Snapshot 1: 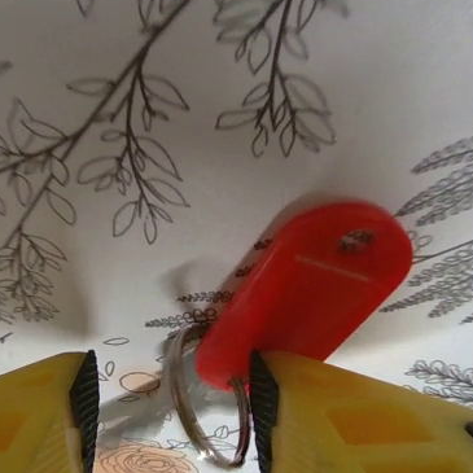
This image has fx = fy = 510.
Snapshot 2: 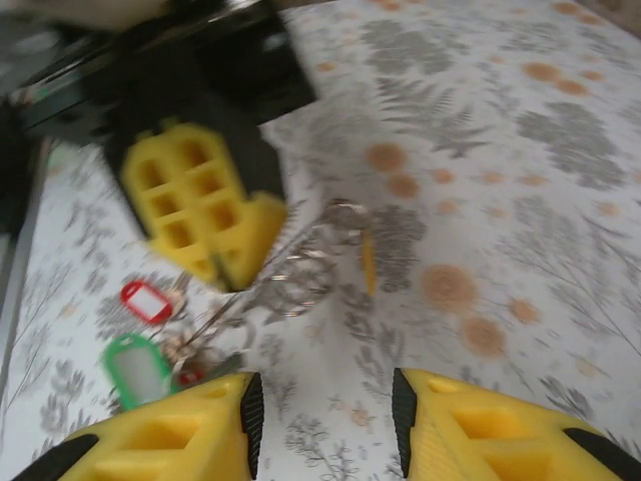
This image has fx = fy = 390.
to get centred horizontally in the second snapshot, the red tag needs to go right.
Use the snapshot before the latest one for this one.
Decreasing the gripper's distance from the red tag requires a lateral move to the right.
